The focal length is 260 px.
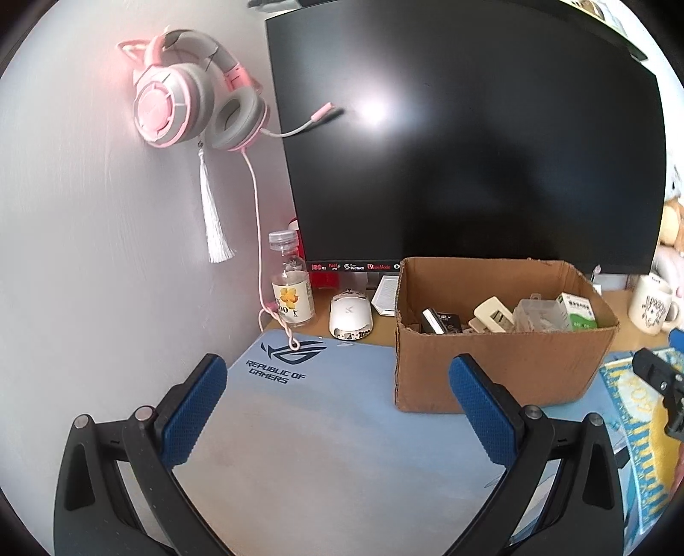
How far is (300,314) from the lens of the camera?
38.5 cm

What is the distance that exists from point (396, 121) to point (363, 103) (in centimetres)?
4.2

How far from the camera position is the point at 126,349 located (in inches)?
8.52

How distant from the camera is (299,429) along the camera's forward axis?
0.232 metres

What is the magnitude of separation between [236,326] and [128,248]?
213 millimetres

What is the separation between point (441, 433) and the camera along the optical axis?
205mm

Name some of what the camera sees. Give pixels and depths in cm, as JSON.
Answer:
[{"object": "desk mat", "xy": [299, 427], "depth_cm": 23.5}]

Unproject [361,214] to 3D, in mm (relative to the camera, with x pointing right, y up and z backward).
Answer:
(28, 80, -314)

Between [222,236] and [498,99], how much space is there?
0.378 m

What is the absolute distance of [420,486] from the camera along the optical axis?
16.0 centimetres

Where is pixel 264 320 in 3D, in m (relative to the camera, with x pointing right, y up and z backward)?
(-0.123, -0.066, -0.422)

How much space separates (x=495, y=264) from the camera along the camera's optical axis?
28.9cm

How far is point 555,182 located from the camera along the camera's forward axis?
0.223 meters

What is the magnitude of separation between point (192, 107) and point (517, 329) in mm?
382

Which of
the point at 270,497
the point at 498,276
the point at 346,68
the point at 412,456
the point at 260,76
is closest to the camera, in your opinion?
the point at 270,497

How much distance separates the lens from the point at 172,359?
0.912 feet

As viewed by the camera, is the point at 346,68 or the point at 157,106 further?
the point at 346,68

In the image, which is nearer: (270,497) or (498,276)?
(270,497)
